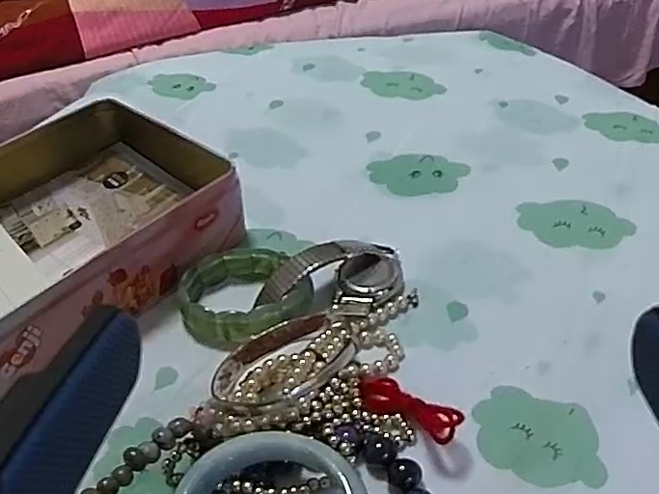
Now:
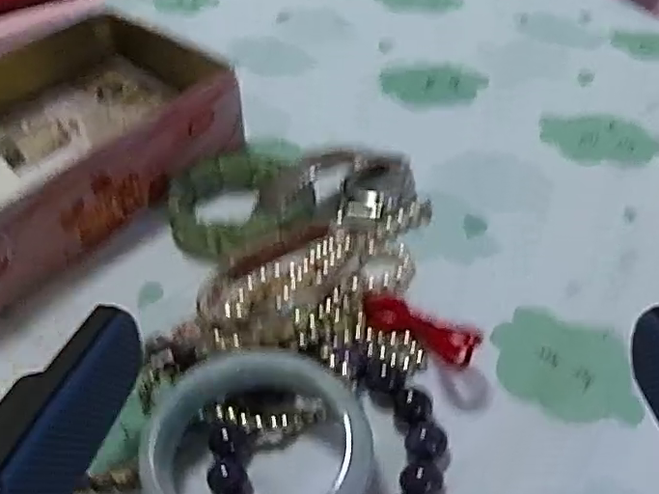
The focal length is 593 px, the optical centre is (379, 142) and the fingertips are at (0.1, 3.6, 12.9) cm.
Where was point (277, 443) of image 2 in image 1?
out of view
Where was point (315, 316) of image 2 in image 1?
[317, 402]
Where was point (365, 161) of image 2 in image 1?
[356, 254]
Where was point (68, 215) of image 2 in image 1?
[88, 307]
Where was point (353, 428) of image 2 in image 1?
out of view
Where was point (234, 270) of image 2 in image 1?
[242, 355]
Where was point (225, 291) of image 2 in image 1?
[235, 375]
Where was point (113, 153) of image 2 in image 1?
[126, 249]
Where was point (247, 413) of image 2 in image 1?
[261, 486]
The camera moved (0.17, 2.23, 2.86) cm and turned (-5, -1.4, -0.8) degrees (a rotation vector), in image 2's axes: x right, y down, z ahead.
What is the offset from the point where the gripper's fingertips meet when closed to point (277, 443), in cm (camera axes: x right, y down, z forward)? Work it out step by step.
Same point in image 1: out of view, so can't triangulate
Estimated depth ≈ 17.8 cm
Right of the camera ≈ -3.4 cm
Down from the camera ≈ 10.1 cm
From the fingertips = (right, down, depth) − fingertips = (-3.4, 10.1, 17.8) − (0.1, 3.6, 12.9) = (-3.5, 6.5, 4.9) cm
Between the fingers? no
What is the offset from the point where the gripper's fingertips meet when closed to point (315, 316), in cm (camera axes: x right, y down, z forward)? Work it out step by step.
Same point in image 1: (317, 402)
Lens distortion: too large to triangulate
Estimated depth ≈ 20.8 cm
Right of the camera ≈ -2.4 cm
Down from the camera ≈ 6.3 cm
From the fingertips = (right, down, depth) − fingertips = (-2.4, 6.3, 20.8) − (0.1, 3.6, 12.9) = (-2.5, 2.7, 7.9) cm
Between the fingers? no
